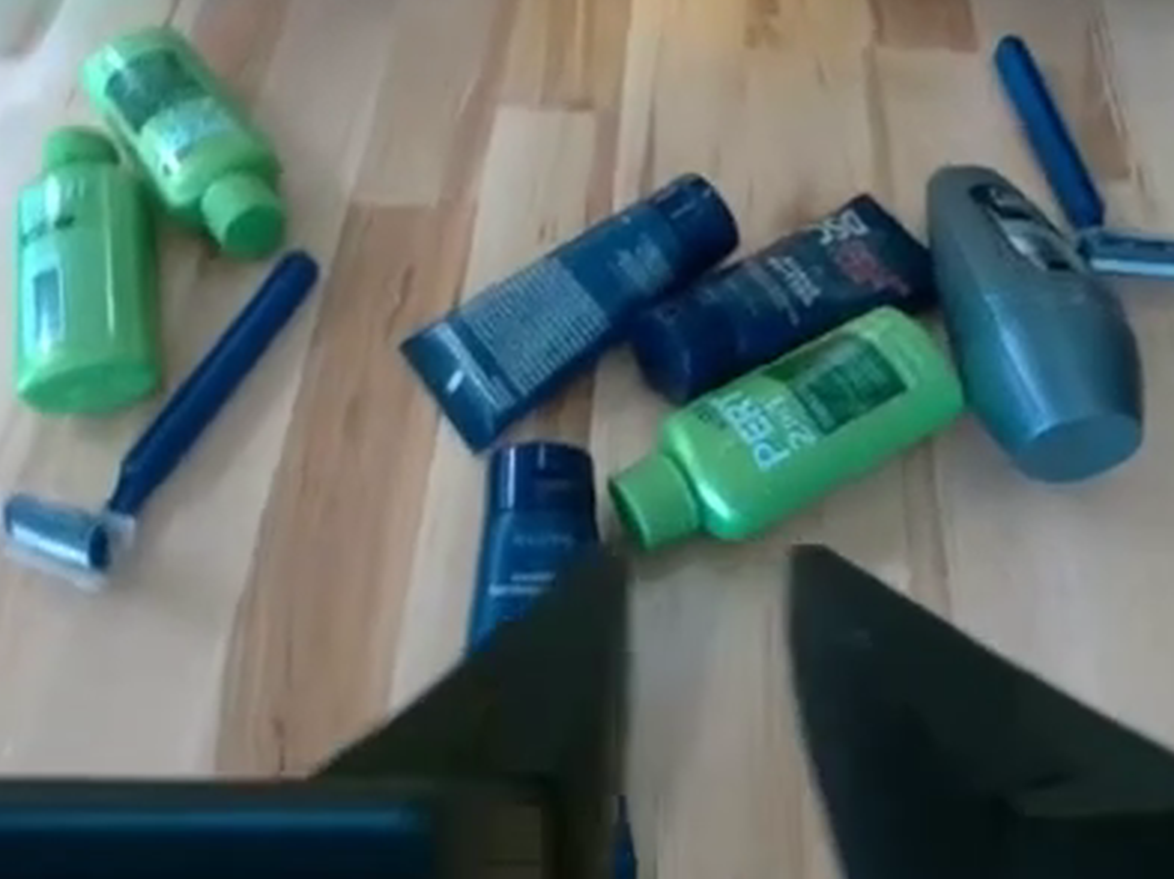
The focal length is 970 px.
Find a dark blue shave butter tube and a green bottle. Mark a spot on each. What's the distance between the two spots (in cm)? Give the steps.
Dark blue shave butter tube: pixel (527, 336), depth ≈ 28.7 cm
Green bottle: pixel (784, 435), depth ≈ 25.8 cm
Difference across the image ≈ 7.7 cm
Depth difference = 28.7 - 25.8 = 2.9 cm
Total distance = √(difference across the image² + depth difference²) = √(7.7² + 2.9²) = 8.2 cm
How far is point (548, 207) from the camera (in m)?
0.33
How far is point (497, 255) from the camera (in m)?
0.32
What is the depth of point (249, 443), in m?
0.28
